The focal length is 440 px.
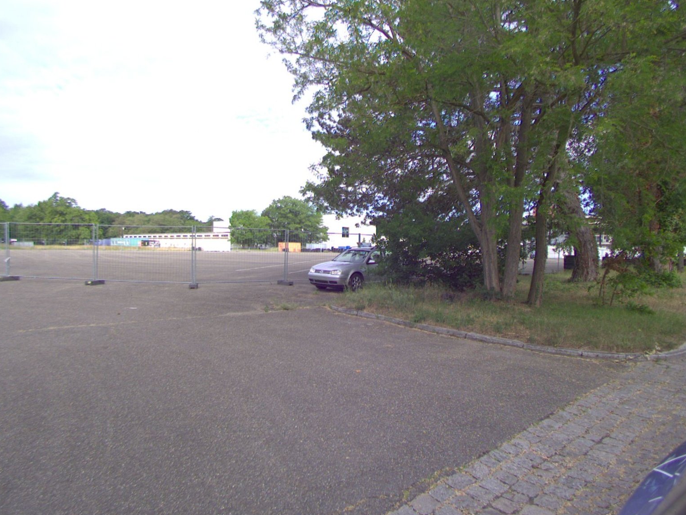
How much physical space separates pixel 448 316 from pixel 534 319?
148cm

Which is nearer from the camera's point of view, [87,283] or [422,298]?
[422,298]

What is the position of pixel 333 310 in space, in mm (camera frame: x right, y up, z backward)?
(-243, -1195, -10476)

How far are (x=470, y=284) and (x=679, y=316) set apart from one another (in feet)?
14.0

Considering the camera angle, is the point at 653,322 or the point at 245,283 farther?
the point at 245,283

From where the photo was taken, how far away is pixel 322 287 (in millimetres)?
15282

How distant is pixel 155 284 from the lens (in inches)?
581

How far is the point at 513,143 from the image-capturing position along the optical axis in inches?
405

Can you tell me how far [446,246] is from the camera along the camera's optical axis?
11.4 meters

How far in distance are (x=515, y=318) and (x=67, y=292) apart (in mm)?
11544

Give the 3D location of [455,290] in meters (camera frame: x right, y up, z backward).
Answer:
(3.04, -0.85, -12.38)

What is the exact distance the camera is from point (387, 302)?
10.0 metres

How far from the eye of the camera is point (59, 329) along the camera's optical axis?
706 centimetres

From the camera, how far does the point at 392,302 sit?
393 inches

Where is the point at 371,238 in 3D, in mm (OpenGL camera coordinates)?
(768, 503, -12116)

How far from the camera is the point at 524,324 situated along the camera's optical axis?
27.0 ft

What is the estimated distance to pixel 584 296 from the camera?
13.4 meters

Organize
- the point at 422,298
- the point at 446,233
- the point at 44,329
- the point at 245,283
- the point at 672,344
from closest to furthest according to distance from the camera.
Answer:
1. the point at 44,329
2. the point at 672,344
3. the point at 422,298
4. the point at 446,233
5. the point at 245,283

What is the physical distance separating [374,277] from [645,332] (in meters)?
6.60

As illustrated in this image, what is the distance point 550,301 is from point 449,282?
2.45 meters

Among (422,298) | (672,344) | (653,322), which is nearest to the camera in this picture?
(672,344)

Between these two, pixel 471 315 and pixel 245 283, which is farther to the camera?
pixel 245 283

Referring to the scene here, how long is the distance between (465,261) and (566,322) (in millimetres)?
3823
